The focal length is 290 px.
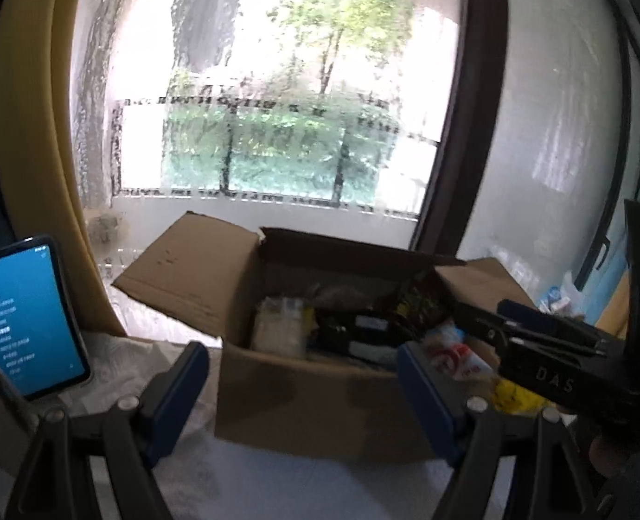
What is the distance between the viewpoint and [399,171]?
445mm

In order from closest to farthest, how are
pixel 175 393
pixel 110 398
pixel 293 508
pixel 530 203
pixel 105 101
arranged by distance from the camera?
1. pixel 175 393
2. pixel 293 508
3. pixel 110 398
4. pixel 105 101
5. pixel 530 203

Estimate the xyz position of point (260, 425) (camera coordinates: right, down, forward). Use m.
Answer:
(-0.051, 0.148, 0.219)

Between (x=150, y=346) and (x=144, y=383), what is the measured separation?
0.187ft

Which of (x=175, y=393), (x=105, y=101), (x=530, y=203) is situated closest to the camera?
(x=175, y=393)

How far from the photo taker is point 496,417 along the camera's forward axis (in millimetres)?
64

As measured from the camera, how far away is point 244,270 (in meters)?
0.316

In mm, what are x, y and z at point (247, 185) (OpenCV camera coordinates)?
(-106, -112, 403)

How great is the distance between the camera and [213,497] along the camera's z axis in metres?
0.184

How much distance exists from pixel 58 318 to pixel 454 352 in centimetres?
44.1

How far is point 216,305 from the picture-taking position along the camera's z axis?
245mm

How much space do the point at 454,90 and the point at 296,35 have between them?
10.66 inches

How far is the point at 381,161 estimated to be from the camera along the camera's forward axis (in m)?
0.429

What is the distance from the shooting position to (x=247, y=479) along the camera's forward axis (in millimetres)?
212

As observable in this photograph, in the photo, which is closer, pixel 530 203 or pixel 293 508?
pixel 293 508

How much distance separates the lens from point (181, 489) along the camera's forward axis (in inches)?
7.04

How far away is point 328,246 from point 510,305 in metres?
0.223

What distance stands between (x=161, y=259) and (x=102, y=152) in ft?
0.758

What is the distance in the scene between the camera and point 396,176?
17.63 inches

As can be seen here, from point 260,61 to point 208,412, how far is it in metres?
0.449

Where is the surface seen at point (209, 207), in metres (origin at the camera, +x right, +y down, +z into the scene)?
(-0.168, -0.082, 0.409)

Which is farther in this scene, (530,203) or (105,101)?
(530,203)
